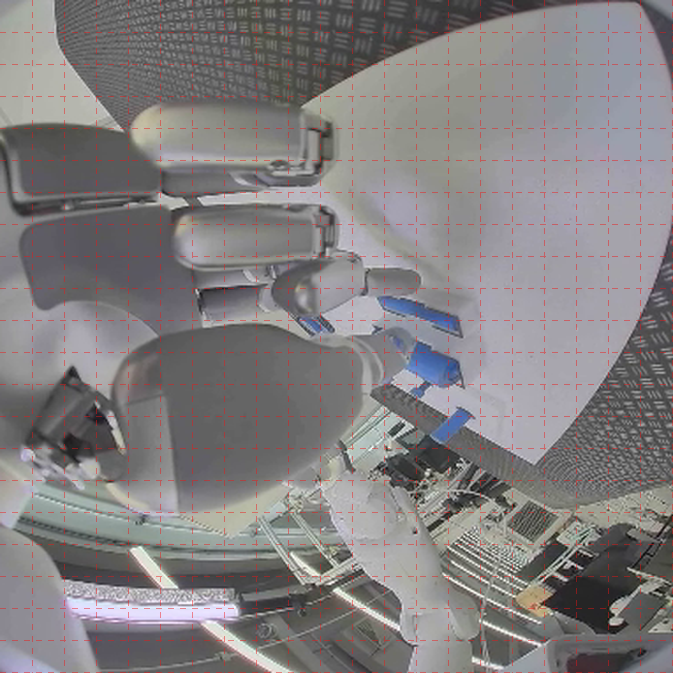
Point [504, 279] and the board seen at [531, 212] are thirty-six millimetres apart.
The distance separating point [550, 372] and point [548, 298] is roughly fifty-eight millimetres.
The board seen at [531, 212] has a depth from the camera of sixty-five millimetres.
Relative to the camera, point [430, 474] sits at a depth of one thousand five hundred fifty-two millimetres.
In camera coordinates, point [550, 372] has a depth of one hundred nineteen millimetres.
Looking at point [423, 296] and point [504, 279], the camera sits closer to point [504, 279].
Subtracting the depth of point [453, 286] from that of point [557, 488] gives one hundred fifty-one millimetres.
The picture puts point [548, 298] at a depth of eighty-seven millimetres.
